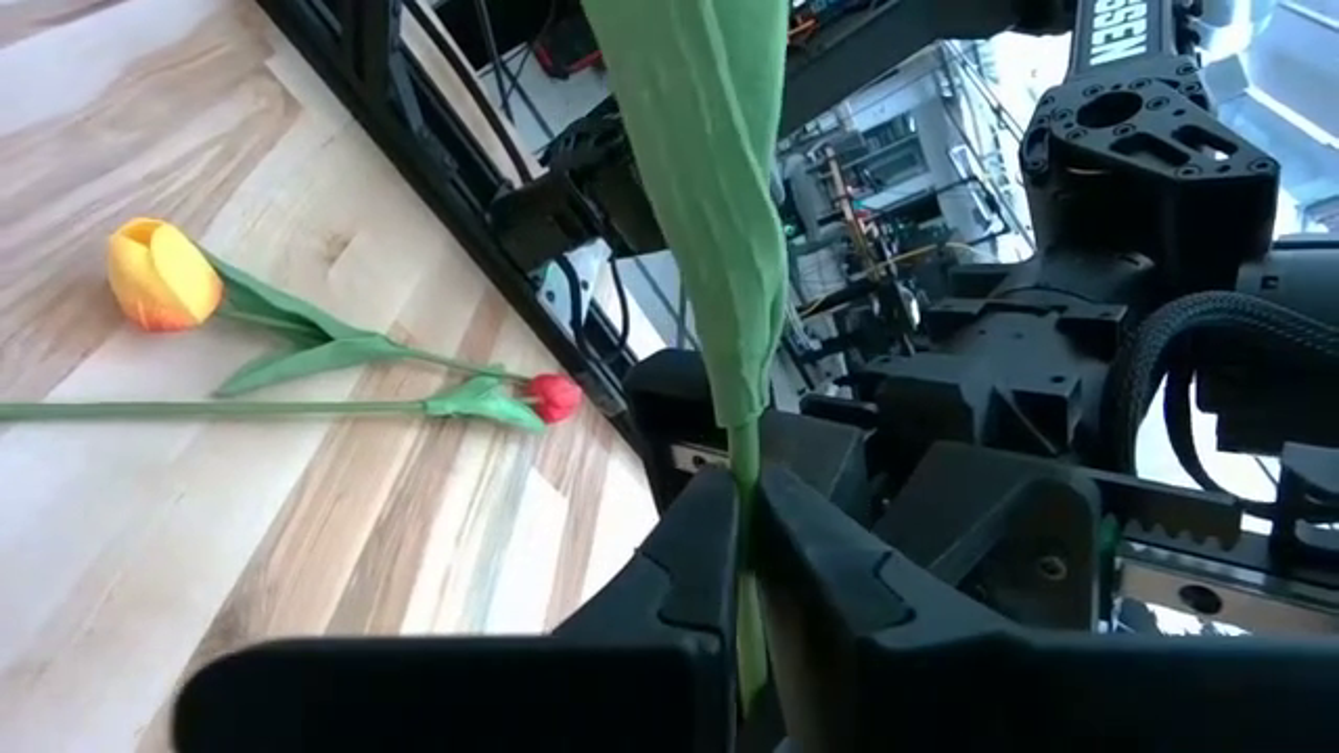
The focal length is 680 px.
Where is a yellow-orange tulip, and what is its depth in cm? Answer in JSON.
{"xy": [164, 281], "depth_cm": 24.0}
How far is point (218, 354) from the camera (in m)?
0.284
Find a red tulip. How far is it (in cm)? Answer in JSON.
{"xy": [551, 390], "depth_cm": 46.7}
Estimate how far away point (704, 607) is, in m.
0.062
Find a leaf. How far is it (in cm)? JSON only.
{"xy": [356, 352], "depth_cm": 34.3}
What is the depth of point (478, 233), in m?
0.462
